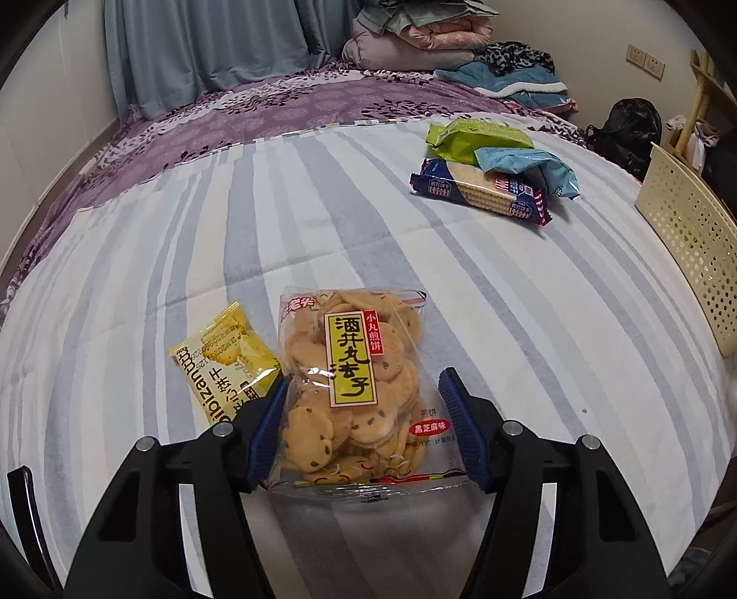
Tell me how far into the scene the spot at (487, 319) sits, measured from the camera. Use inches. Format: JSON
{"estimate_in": 6.1}

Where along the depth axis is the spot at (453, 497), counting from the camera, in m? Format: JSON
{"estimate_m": 0.099}

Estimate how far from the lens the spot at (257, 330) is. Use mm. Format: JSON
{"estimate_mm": 155}

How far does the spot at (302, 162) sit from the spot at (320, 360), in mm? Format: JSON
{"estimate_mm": 259}

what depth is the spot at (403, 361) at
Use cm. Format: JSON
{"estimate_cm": 11.1}

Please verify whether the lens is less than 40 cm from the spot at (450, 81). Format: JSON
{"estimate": false}

